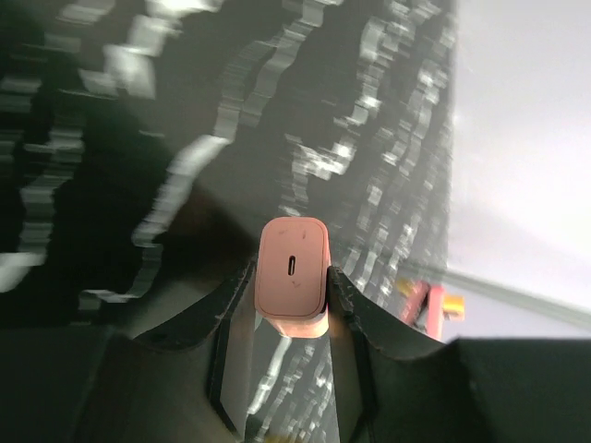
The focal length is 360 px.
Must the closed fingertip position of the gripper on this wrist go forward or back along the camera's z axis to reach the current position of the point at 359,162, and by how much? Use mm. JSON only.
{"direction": "forward", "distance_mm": 111}

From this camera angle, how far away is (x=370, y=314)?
8.9cm

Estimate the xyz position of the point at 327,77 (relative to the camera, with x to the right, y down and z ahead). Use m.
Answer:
(0.016, -0.078, 0.190)

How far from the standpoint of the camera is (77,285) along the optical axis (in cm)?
10.3

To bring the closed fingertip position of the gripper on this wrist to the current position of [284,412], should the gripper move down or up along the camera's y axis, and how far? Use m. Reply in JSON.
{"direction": "down", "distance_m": 0.120}

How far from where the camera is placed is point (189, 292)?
0.144m

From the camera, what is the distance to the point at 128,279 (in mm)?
117

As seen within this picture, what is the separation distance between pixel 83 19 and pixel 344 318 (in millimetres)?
97

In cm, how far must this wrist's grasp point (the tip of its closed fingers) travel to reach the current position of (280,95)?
7.8

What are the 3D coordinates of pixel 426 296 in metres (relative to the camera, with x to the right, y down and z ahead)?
(0.291, 0.162, 0.808)

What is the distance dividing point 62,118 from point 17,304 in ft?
0.159

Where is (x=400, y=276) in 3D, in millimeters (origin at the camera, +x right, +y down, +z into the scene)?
(142, 71, 494)

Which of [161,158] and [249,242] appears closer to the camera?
[161,158]

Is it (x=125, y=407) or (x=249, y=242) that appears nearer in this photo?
(x=125, y=407)

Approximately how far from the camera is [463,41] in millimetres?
414

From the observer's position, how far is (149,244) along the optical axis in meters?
0.121

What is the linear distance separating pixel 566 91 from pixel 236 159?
43.9 cm

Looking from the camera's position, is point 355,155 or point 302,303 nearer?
point 302,303

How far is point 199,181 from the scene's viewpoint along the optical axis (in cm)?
13.3

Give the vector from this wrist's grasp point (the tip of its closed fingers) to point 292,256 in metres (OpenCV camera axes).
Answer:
(0.000, -0.008, -0.014)

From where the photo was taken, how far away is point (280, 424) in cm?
26.6

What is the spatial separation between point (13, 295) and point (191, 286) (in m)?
0.062

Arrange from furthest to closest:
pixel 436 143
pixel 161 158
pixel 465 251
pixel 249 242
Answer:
1. pixel 465 251
2. pixel 436 143
3. pixel 249 242
4. pixel 161 158

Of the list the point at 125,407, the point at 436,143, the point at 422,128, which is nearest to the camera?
the point at 125,407

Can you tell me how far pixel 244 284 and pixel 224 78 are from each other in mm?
74

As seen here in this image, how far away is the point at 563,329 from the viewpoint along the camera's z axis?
0.893 m

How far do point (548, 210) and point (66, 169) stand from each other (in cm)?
70.8
